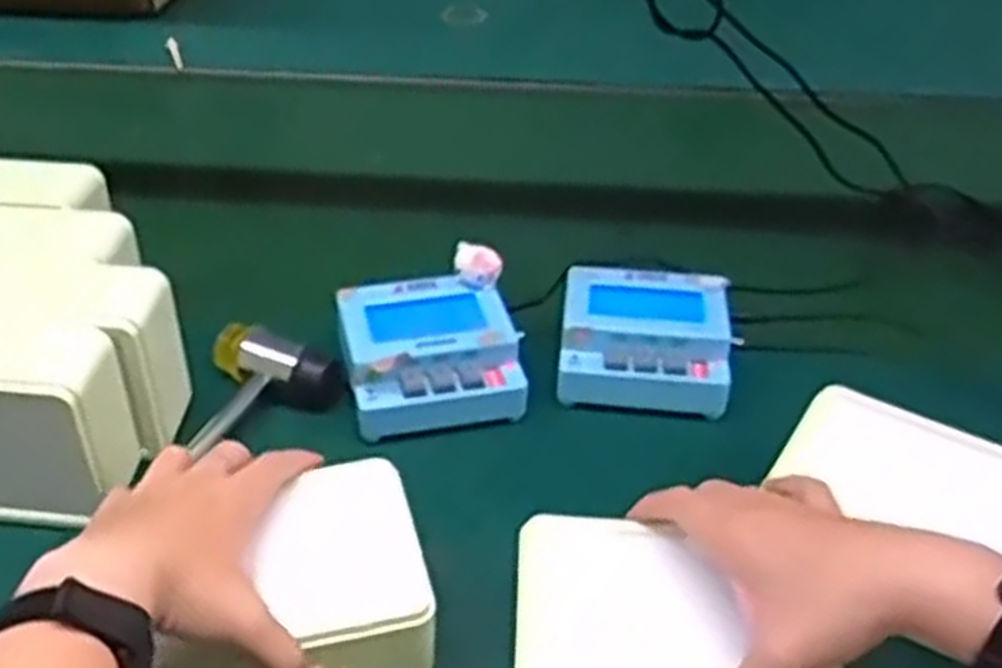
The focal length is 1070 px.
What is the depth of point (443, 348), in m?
0.638
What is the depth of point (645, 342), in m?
0.653
